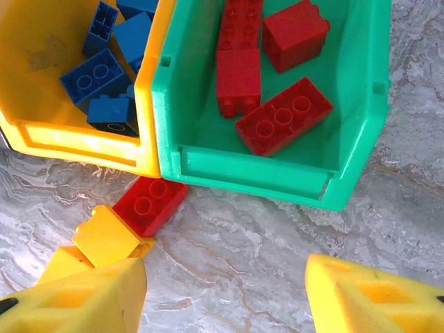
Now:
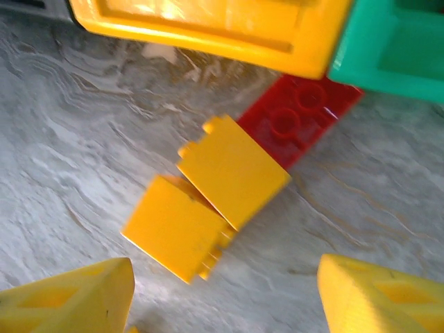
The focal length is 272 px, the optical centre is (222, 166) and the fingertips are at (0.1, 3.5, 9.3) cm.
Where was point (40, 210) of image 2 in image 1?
out of view
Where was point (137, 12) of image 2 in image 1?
[49, 144]
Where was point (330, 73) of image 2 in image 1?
[162, 175]
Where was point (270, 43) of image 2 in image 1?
[125, 160]
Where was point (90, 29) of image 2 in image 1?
[22, 152]
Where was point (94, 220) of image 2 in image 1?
[22, 284]
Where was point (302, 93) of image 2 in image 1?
[153, 186]
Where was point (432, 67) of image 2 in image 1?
[214, 174]
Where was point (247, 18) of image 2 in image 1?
[109, 148]
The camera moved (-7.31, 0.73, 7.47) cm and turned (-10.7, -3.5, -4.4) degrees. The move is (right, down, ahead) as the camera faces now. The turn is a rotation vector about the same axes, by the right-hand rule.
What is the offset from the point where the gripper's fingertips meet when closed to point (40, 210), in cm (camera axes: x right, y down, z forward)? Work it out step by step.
In image 1: out of view, so can't triangulate
Estimated depth ≈ 16.5 cm
Right of the camera ≈ -11.2 cm
Down from the camera ≈ 2.7 cm
From the fingertips = (right, down, depth) - fingertips = (-11.2, 2.7, 16.5) - (0.1, 3.5, 9.3) = (-11.3, -0.8, 7.2) cm
Is that point where the fingertips would close? no
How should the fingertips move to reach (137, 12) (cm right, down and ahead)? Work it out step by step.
In image 1: (49, 144)
Lens distortion: small
Without the rotation = (49, 144) rotated by (10.7, 3.5, 4.4) degrees = (70, 80)
Shift in y = 80 - 12 = 68 px
Pixels from centre = 80 - 166 = -86 px
Depth = (focal length * move down - pixels from centre * move ahead) / shift = (272 * 0.73 - (-86) * 7.47) / 68 = (198.56 - (-642.42)) / 68 = 840.98 / 68 = 12.4 cm
Right of the camera = (x - centre x) * depth / focal length = (137 - 222) * 12.4 / 272 = -3.9 cm
Down from the camera = (y - centre y) * depth / focal length = (12 - 166) * 12.4 / 272 = -7.0 cm
From the fingertips = (right, down, depth) - fingertips = (-3.9, -7.0, 12.4) - (0.1, 3.5, 9.3) = (-4.0, -10.5, 3.1) cm
Is that point where the fingertips would close? no
